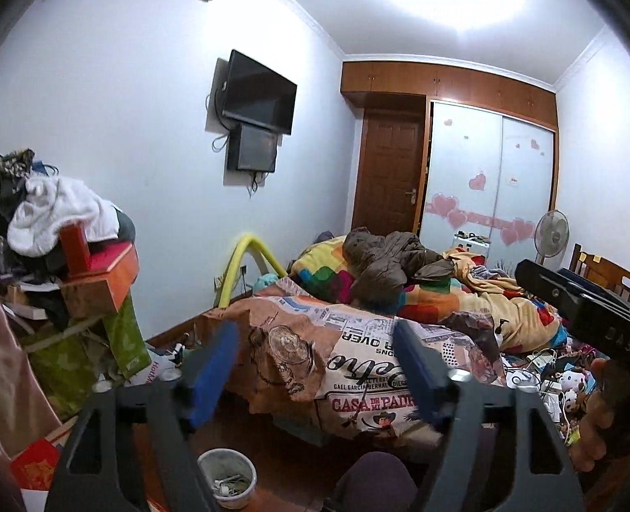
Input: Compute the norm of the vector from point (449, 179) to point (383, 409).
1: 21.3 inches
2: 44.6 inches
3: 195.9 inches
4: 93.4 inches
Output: 4
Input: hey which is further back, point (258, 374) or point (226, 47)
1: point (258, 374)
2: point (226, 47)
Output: 2
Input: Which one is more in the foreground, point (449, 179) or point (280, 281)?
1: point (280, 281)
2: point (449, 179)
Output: 1
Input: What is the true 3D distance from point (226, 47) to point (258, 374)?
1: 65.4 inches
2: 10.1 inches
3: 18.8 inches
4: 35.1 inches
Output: 1
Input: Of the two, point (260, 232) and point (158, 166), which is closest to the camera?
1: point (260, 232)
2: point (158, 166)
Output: 2
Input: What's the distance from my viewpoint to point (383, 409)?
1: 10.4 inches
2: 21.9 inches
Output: 2
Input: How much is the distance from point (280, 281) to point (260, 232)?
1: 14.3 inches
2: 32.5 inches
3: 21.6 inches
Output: 2
